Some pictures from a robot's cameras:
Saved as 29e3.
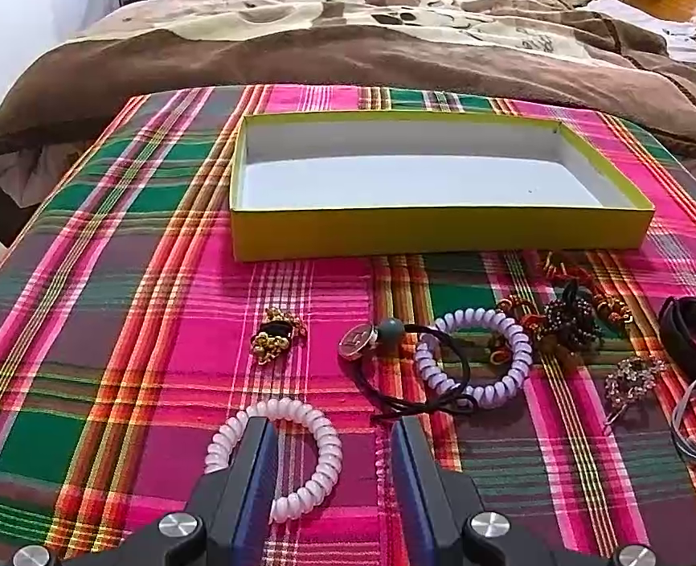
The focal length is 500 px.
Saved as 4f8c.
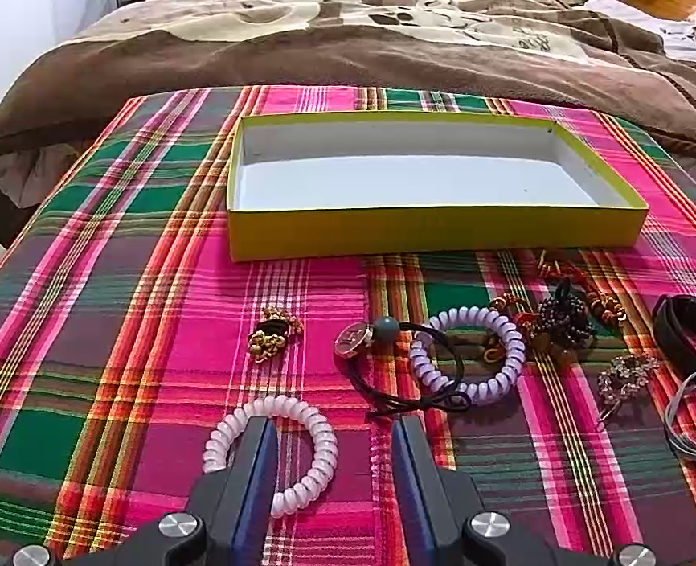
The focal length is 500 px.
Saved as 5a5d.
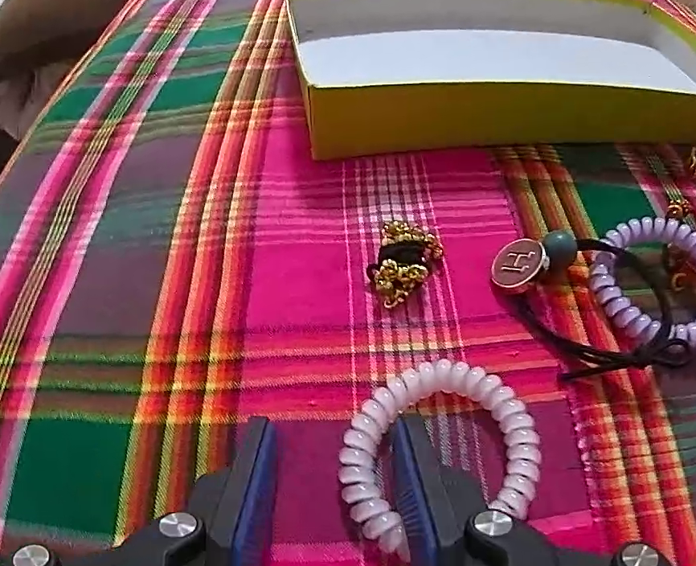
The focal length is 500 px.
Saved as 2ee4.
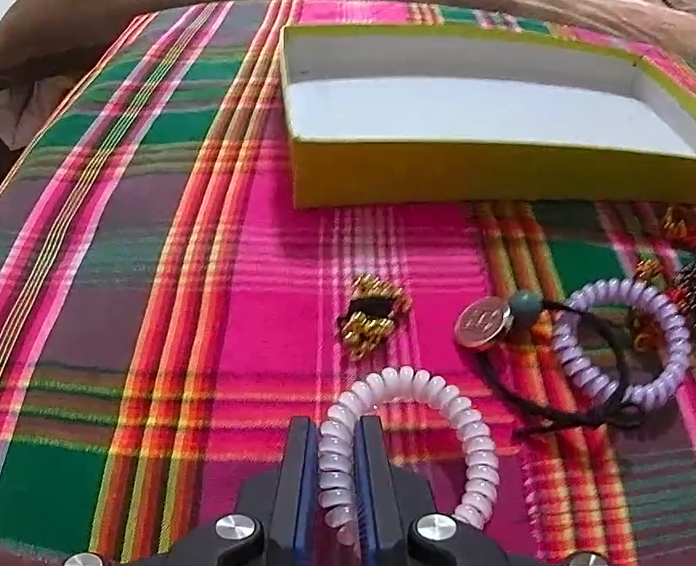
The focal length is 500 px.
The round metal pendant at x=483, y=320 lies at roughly 16.2 centimeters from the camera.
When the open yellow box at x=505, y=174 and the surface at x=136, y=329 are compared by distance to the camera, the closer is the surface at x=136, y=329.
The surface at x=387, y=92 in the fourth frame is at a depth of 28.5 centimeters.
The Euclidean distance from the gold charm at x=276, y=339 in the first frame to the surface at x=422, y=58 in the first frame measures 78.8 centimeters.
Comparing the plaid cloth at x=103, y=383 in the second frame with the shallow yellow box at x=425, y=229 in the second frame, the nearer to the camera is the plaid cloth.
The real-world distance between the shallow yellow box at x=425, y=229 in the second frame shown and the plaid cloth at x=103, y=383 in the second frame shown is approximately 19.1 centimeters.
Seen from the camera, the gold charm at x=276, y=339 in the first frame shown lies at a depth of 22.0 centimeters.
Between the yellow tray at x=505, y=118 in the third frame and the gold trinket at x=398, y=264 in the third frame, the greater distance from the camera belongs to the yellow tray.
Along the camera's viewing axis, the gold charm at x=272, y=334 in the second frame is 22.9 centimeters out.
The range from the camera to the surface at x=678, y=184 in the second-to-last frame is 19.5 centimeters.
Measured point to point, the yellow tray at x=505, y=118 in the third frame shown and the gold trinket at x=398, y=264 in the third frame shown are 8.9 centimeters apart.
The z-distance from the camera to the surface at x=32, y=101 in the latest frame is 73.3 centimeters.
